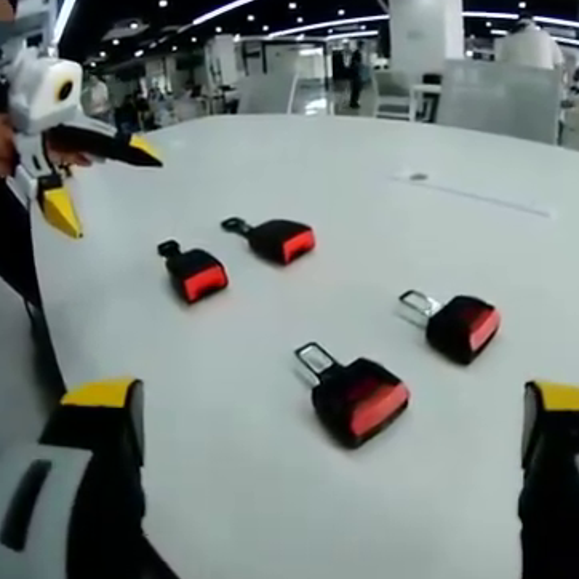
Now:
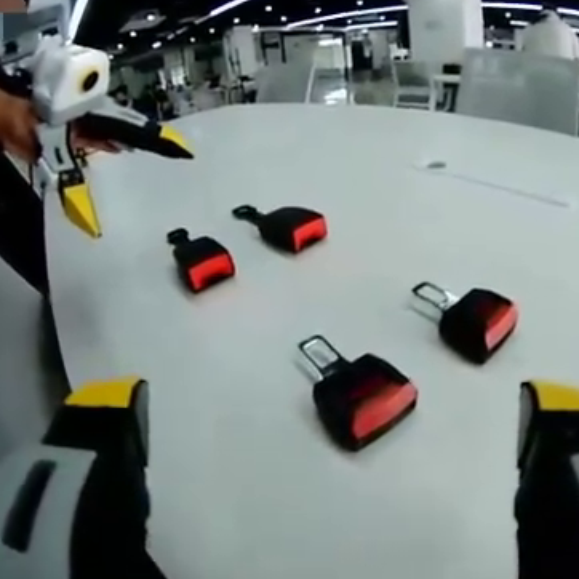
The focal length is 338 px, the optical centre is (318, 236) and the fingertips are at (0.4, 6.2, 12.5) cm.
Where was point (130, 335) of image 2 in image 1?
[128, 344]
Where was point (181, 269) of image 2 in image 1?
[175, 280]
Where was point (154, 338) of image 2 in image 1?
[152, 346]
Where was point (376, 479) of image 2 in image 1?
[372, 477]
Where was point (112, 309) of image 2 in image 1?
[109, 319]
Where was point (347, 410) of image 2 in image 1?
[345, 411]
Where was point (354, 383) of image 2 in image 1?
[349, 385]
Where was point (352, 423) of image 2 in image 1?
[350, 422]
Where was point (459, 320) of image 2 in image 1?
[445, 325]
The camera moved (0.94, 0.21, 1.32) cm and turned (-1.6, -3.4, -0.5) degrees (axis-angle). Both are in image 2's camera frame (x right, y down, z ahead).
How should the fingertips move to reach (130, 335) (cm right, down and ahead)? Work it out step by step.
In image 1: (128, 344)
Lens distortion: too large to triangulate
Depth by eye ~ 25.8 cm
Right of the camera ~ -16.7 cm
Down from the camera ~ 8.8 cm
From the fingertips = (right, down, depth) - fingertips = (-16.7, 8.8, 25.8) - (0.4, 6.2, 12.5) = (-17.1, 2.6, 13.3) cm
Between the fingers? no
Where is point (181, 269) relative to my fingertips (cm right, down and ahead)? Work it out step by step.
In image 1: (175, 280)
Lens distortion: too large to triangulate
Depth by eye ~ 31.0 cm
Right of the camera ~ -13.3 cm
Down from the camera ~ 3.2 cm
From the fingertips = (right, down, depth) - fingertips = (-13.3, 3.2, 31.0) - (0.4, 6.2, 12.5) = (-13.7, -3.0, 18.5) cm
Between the fingers? no
